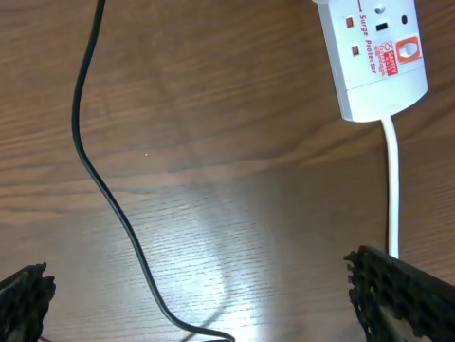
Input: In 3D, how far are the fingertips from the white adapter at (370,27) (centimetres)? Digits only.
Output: 25.3
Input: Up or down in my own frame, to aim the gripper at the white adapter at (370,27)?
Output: up
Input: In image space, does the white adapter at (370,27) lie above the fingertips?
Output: yes
